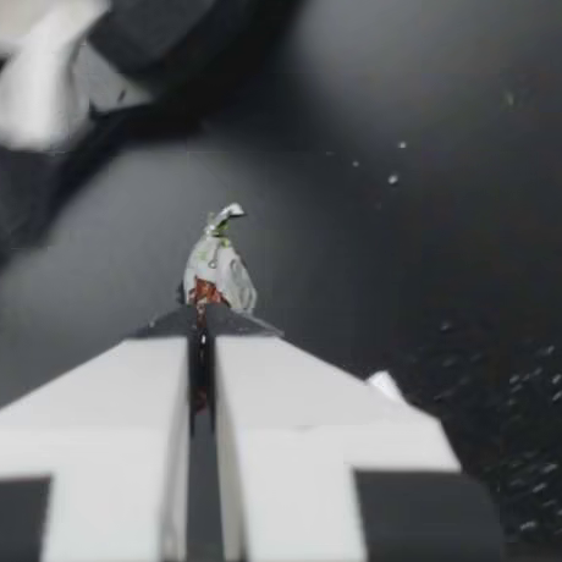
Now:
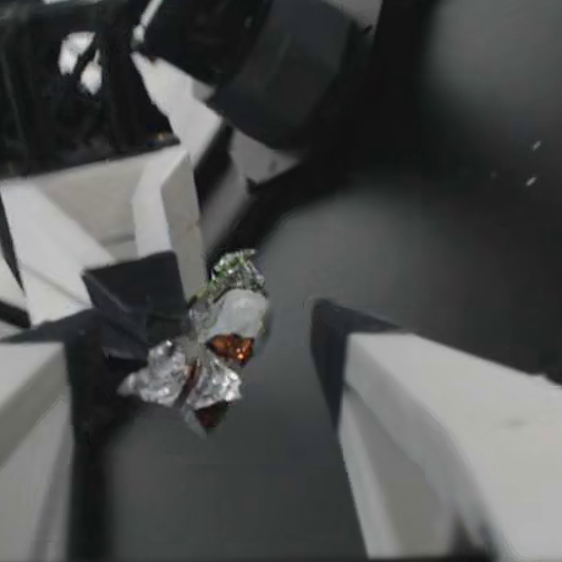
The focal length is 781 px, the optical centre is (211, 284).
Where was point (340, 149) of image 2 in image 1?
[196, 95]
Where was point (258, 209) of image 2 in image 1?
[97, 137]
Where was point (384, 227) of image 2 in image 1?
[233, 189]
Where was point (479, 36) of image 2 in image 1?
[360, 16]
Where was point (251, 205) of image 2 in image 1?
[90, 131]
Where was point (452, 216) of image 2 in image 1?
[307, 195]
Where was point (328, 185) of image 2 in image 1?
[178, 129]
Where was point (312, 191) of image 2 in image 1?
[159, 131]
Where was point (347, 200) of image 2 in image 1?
[197, 151]
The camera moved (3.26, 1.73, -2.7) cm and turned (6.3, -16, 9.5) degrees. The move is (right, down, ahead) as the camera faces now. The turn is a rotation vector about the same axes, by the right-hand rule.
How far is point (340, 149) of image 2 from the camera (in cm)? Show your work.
In image 1: (196, 95)
Lens distortion: small
With the camera's turn undone = (196, 95) rotated by (-6.3, 16, -9.5) degrees = (391, 167)
Disparity in x = 391 - 340 = 51 px
Pixels from centre = 391 - 211 = 180 px
Depth = (focal length * move right - pixels from centre * move ahead) / disparity = (781 * 3.26 - 180 * (-2.7)) / 51 = (2546.06 - (-486)) / 51 = 3032.06 / 51 = 59.5 cm
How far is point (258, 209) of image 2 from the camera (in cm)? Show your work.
In image 1: (97, 137)
Lens distortion: small
With the camera's turn undone = (97, 137) rotated by (-6.3, 16, -9.5) degrees = (301, 228)
Disparity in x = 301 - 258 = 43 px
Pixels from centre = 301 - 211 = 90 px
Depth = (focal length * move right - pixels from centre * move ahead) / disparity = (781 * 3.26 - 90 * (-2.7)) / 43 = (2546.06 - (-243)) / 43 = 2789.06 / 43 = 64.9 cm
